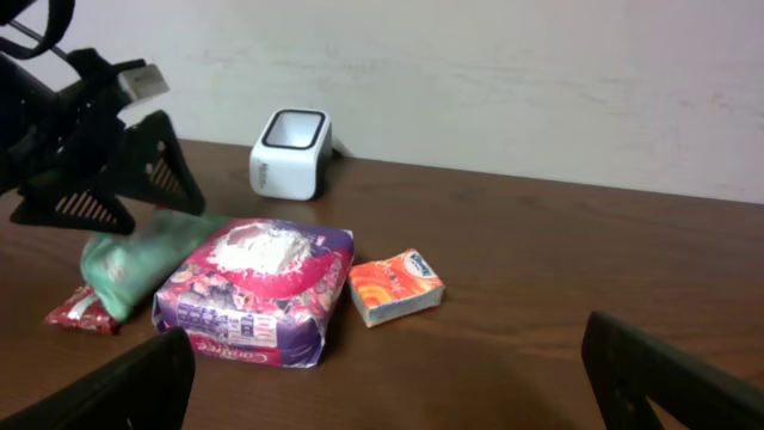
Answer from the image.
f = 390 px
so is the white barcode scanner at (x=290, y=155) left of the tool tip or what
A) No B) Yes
B)
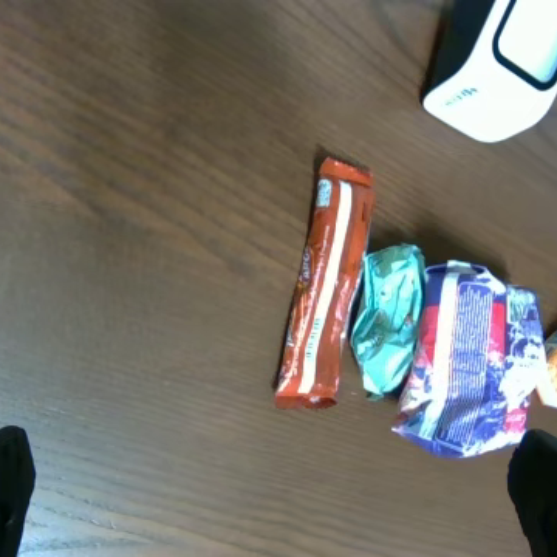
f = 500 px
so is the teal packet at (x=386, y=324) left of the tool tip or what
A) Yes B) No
B)
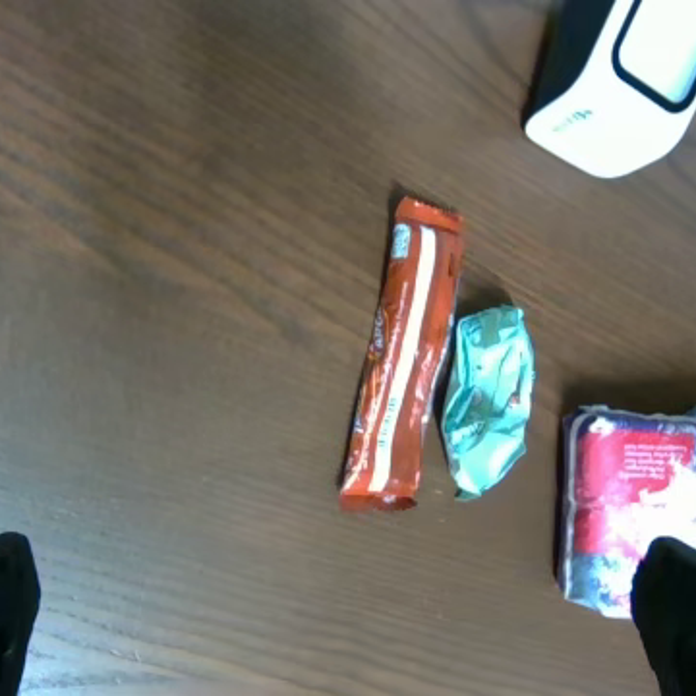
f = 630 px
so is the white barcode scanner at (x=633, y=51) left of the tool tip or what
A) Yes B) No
B)
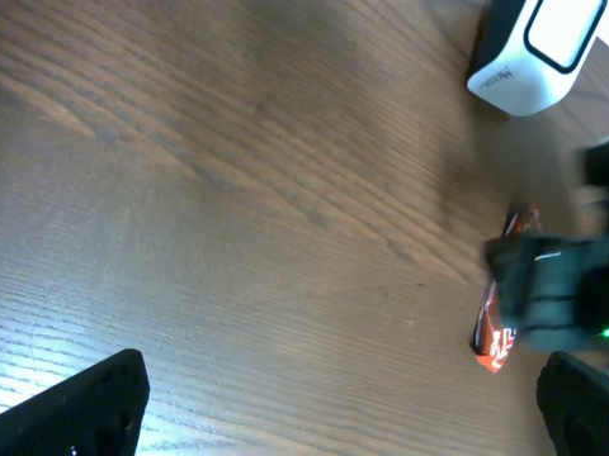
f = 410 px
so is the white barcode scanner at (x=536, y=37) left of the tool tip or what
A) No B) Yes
A)
